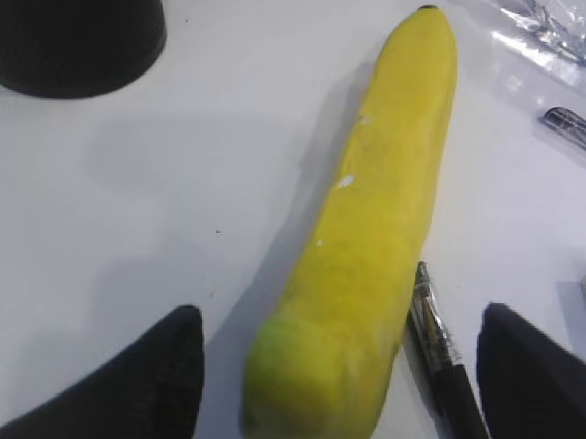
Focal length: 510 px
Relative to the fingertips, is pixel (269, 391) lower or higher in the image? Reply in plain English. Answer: Pixel (269, 391) is lower in the image.
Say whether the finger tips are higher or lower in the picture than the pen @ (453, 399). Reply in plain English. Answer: In the picture, the finger tips appear higher than the pen @ (453, 399).
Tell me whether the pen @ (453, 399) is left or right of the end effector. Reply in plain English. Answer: In the photo, the pen @ (453, 399) is found to the right of the gripper.
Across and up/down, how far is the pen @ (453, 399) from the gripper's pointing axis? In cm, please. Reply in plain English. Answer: The in-plane displacement from the gripper axis to the pen @ (453, 399) amounts to 3.7 cm to the right and 4.4 cm down.
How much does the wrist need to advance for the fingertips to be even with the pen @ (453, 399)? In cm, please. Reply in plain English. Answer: Moving straight along its axis, the tool tip reaches the level of the pen @ (453, 399) after 3.0 cm.
